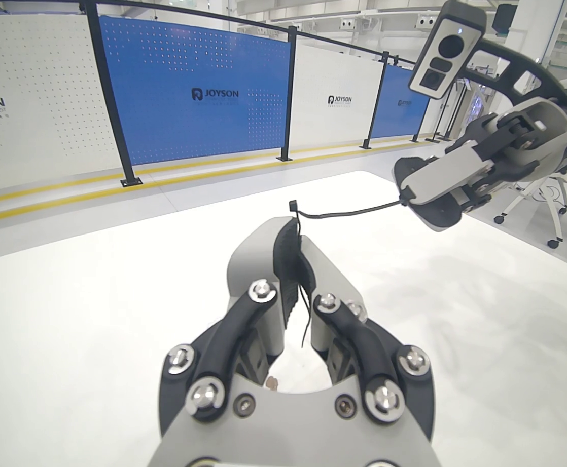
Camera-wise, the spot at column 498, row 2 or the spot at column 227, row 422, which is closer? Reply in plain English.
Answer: In the depth comparison of the spot at column 498, row 2 and the spot at column 227, row 422, the closer one is the spot at column 227, row 422.
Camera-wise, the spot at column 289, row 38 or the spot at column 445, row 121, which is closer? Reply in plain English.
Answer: In the depth comparison of the spot at column 289, row 38 and the spot at column 445, row 121, the closer one is the spot at column 289, row 38.
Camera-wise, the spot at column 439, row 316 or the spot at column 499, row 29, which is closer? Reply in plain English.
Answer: In the depth comparison of the spot at column 439, row 316 and the spot at column 499, row 29, the closer one is the spot at column 439, row 316.
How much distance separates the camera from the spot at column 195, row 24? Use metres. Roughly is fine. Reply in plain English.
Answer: In camera coordinates, the spot at column 195, row 24 has a depth of 1.8 metres.
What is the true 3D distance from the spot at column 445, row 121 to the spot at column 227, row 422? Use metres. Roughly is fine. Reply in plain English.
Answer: Measured in 3D, the distance from the spot at column 445, row 121 to the spot at column 227, row 422 is 4.8 metres.
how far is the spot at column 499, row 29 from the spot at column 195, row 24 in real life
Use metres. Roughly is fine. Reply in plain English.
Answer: A straight line from the spot at column 195, row 24 to the spot at column 499, row 29 would be 4.6 metres long.
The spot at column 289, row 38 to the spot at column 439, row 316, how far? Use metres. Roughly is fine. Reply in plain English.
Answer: The distance of the spot at column 289, row 38 from the spot at column 439, row 316 is about 2.4 metres.
